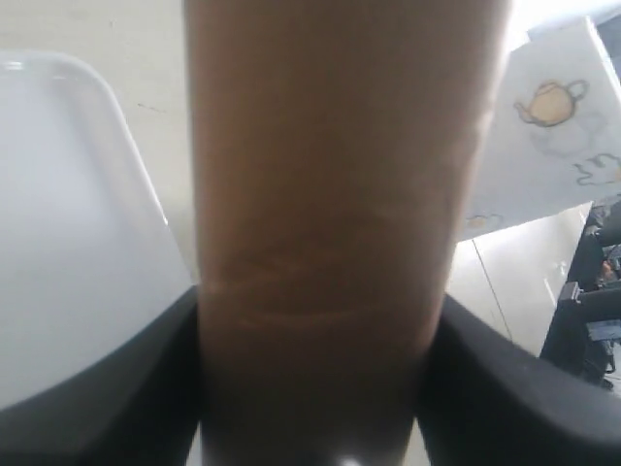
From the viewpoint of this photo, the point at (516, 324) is 0.74 m away.
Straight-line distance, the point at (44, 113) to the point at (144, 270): 0.10 m.
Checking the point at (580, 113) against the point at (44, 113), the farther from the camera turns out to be the point at (44, 113).
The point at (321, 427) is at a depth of 0.09 m.
